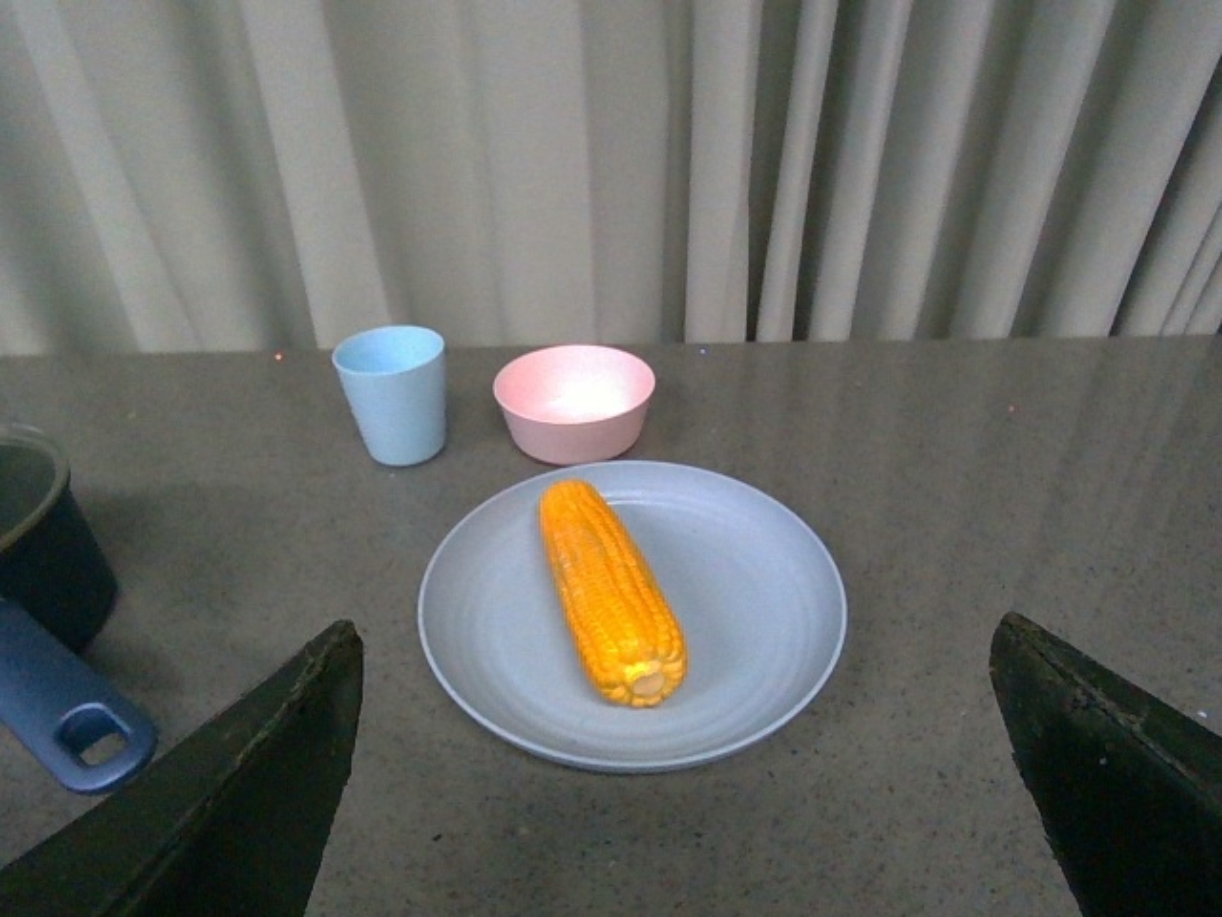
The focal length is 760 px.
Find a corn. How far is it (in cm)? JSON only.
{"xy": [625, 631], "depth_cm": 35.1}
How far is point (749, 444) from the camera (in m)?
0.577
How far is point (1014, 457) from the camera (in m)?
0.560
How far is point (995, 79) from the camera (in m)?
0.619
